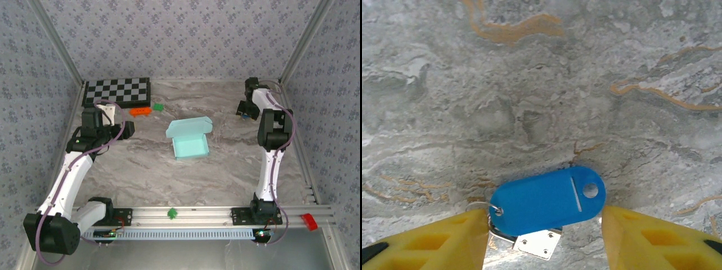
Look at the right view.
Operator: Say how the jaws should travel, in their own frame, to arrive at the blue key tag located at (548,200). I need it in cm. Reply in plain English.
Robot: That's 0.1 cm right, 0.8 cm up and 0.2 cm forward.
